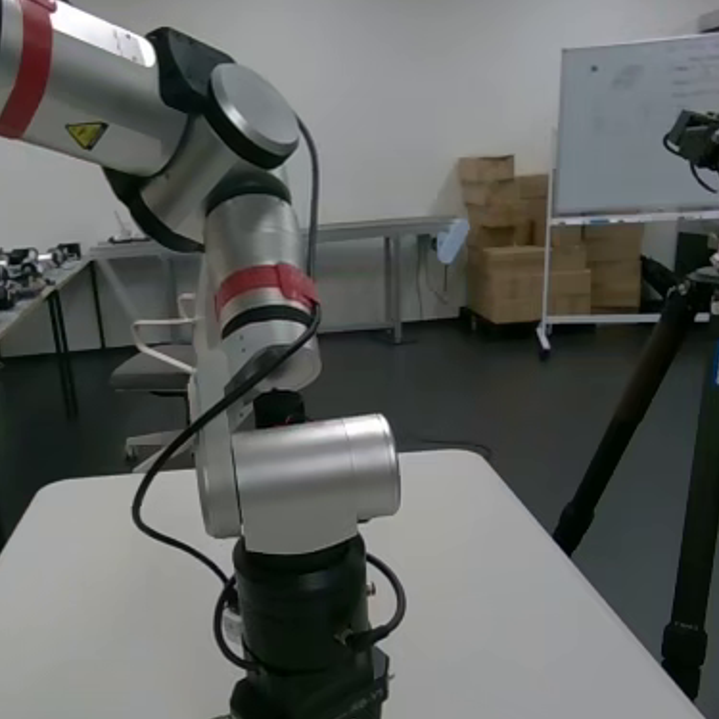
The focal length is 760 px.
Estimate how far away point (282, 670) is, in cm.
48.8
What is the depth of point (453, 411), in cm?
369.1
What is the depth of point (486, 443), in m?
3.29
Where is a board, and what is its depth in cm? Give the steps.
Pixel: (614, 119)
Edge pixels: (649, 43), (649, 211)
Size in pixels = 211 - 43 = 168 px
Real size ≈ 92.0 cm
Distance from the camera = focal length × real size / size in pixels = 760 × 92.0 / 168 = 416.2 cm
